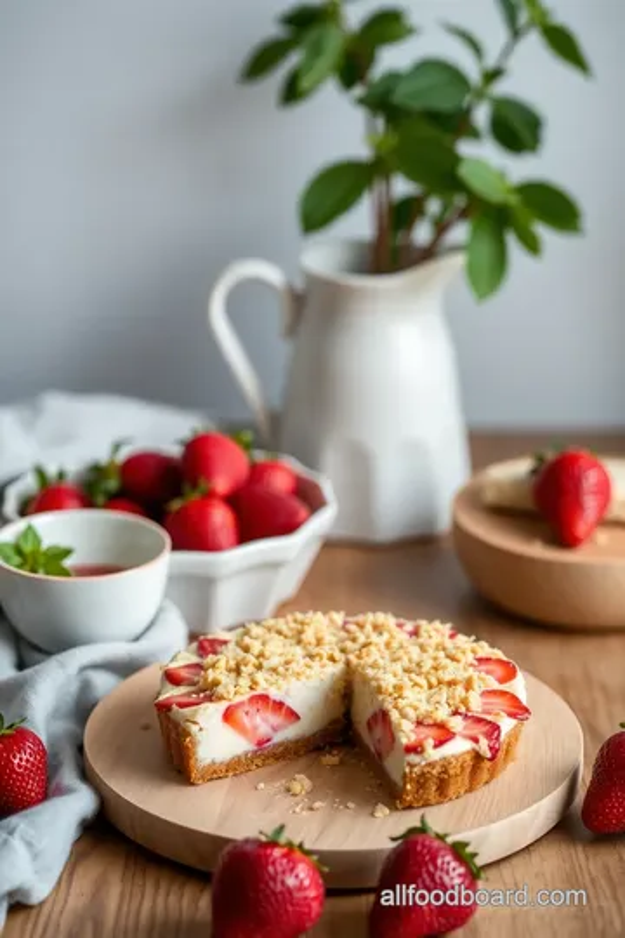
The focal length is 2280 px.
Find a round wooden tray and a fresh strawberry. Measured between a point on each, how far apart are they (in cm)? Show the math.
Round wooden tray: pixel (335, 787), depth ≈ 95.5 cm
Fresh strawberry: pixel (572, 494), depth ≈ 114.0 cm
Difference in the image plane ≈ 17.0 cm
Depth difference = 114.0 - 95.5 = 18.5 cm
Straight-line distance = √(difference in the image plane² + depth difference²) = √(17.0² + 18.5²) = 25.1 cm
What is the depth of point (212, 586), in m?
1.11
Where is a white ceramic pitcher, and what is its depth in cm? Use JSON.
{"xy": [365, 384], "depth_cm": 123.1}
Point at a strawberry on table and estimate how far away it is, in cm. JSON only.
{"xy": [266, 890], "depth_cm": 85.0}
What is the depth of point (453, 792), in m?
0.94
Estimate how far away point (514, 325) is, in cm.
143.1
